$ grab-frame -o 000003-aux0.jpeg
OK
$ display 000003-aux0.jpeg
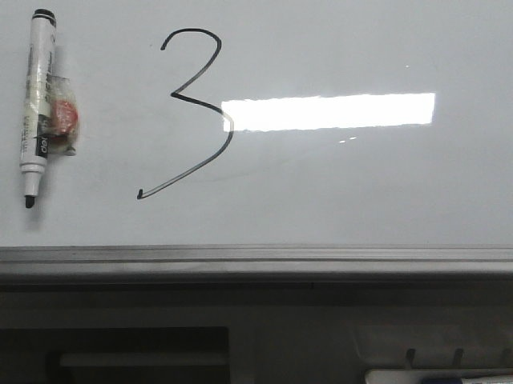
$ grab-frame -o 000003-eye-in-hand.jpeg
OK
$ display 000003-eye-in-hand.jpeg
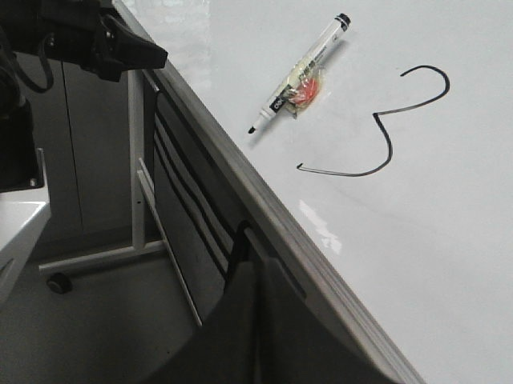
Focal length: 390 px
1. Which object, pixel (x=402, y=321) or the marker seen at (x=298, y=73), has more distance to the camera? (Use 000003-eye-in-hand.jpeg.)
The marker seen at (x=298, y=73).
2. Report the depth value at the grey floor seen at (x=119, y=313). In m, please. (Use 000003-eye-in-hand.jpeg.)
Approximately 1.251 metres.
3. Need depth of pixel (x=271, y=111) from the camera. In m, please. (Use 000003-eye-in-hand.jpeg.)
Approximately 0.372 metres.
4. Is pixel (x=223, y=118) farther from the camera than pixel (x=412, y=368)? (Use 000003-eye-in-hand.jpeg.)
Yes.
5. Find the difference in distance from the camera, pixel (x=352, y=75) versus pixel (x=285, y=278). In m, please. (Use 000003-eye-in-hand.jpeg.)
Approximately 0.257 metres.
